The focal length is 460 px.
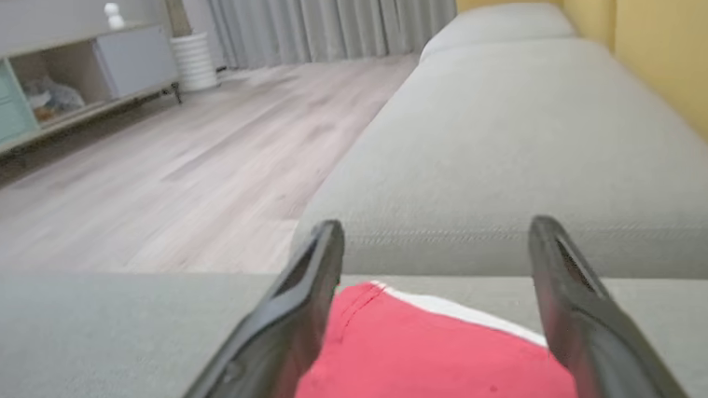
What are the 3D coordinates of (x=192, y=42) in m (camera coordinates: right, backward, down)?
(-1.029, -3.183, -1.017)

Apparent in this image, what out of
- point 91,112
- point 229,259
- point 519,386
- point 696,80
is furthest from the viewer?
point 91,112

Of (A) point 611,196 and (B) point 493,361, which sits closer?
(B) point 493,361

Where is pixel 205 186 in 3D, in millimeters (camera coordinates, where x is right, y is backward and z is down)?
(-504, -1702, -42)

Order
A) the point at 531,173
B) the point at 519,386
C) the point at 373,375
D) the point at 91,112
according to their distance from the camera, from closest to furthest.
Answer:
the point at 519,386 < the point at 373,375 < the point at 531,173 < the point at 91,112

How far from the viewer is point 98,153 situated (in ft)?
7.774

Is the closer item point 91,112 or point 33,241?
point 33,241

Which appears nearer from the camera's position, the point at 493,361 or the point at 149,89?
the point at 493,361

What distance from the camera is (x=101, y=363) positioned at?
0.347 metres

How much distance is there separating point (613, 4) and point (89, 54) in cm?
242.8

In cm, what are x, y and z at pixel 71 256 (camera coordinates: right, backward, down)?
(-77.7, -141.4, 16.1)

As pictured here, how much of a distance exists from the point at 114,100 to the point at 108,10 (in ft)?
1.911

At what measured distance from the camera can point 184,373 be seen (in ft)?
1.034

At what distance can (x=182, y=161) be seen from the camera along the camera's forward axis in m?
2.010

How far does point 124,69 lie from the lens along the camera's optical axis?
8.619 ft

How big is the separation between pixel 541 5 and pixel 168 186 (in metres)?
1.807

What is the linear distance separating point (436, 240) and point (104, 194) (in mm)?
1641

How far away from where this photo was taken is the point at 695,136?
562 millimetres

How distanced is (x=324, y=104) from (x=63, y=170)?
3.888 feet

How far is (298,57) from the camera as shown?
3.827m

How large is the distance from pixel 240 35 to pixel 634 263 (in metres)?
3.894

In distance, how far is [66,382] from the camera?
0.334 m

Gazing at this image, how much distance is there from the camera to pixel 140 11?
3.180 meters
